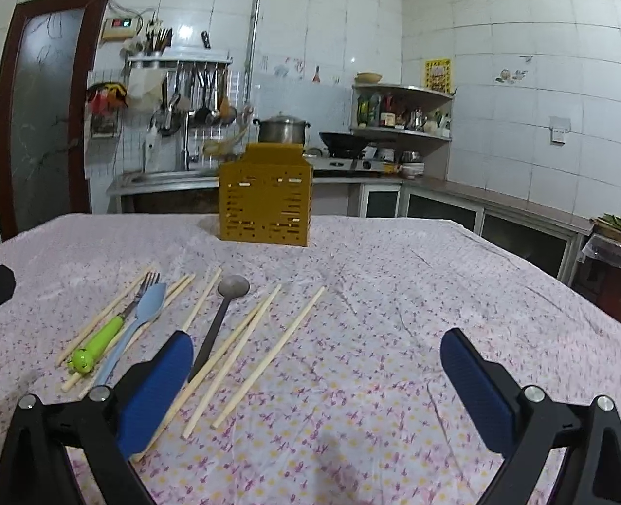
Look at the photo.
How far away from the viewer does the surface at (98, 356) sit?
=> 18.4 cm
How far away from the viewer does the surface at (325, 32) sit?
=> 166.8 cm
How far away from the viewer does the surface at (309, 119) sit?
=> 184.9 cm
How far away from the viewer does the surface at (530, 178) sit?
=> 144.5 cm
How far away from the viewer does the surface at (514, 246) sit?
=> 119.2 cm
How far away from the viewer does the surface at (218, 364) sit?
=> 21.3 cm
